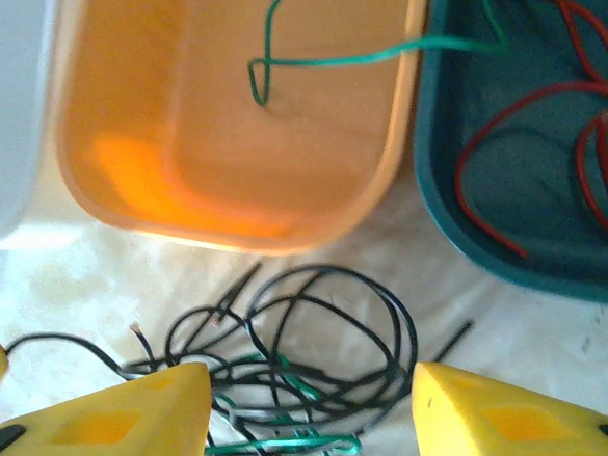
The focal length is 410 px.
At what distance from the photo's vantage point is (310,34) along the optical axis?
0.23m

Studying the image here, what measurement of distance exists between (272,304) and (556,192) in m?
0.15

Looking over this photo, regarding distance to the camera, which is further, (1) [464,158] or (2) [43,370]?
(2) [43,370]

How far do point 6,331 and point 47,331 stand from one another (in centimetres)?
3.5

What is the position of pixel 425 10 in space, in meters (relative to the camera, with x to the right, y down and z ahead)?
(0.045, -0.081, 0.151)

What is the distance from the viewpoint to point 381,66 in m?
0.22

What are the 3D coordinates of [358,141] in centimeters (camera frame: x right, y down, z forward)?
(2.9, -4.6, 21.6)

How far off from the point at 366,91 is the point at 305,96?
3.4 centimetres

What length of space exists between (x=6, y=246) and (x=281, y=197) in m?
0.15

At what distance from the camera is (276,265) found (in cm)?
22.5

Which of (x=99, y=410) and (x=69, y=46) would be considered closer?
(x=99, y=410)

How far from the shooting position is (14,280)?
0.28 metres

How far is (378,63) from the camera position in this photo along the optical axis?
217 mm

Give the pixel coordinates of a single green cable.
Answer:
(320, 60)

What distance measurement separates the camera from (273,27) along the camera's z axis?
23.8 cm

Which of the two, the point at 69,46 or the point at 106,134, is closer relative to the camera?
the point at 69,46

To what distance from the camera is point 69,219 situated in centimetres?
23.9

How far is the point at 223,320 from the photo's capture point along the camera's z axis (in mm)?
231
